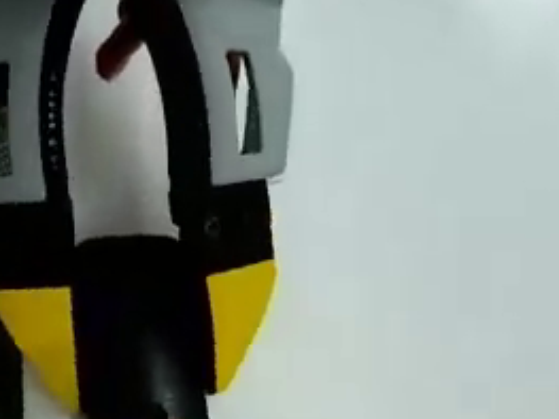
* **camera-to-pixel (179, 22) distance:** 9.9 centimetres
* **deeper of the remote located at (141, 345) and pixel (502, 375):** pixel (502, 375)
* **pixel (322, 258) depth value:** 18.0 centimetres
* **viewer distance to pixel (447, 7):** 32.8 centimetres
